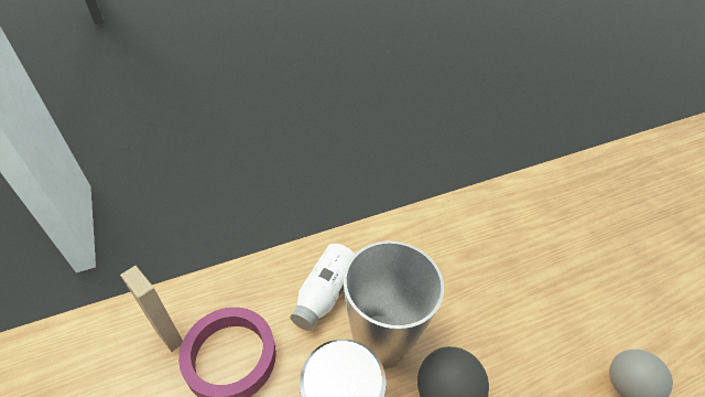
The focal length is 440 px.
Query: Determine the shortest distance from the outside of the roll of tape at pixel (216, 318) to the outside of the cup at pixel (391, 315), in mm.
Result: 85 millimeters
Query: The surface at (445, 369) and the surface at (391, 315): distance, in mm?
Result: 113 millimeters
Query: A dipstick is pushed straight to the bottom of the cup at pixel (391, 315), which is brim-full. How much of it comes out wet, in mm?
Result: 125 millimeters
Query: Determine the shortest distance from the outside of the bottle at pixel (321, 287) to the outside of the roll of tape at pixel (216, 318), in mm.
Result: 25 millimeters
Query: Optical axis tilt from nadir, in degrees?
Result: 43 degrees
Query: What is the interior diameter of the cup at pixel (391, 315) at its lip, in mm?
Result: 90 millimeters
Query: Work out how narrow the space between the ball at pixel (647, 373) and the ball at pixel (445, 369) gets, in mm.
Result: 141 millimeters
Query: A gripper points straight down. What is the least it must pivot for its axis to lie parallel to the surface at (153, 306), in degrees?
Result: 0 degrees
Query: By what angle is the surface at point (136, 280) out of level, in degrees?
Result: 1 degree
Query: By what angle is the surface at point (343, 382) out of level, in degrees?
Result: 0 degrees
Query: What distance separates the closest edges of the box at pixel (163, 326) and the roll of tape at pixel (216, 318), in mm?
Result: 8 millimeters
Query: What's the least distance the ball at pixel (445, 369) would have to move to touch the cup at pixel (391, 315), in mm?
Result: 16 millimeters
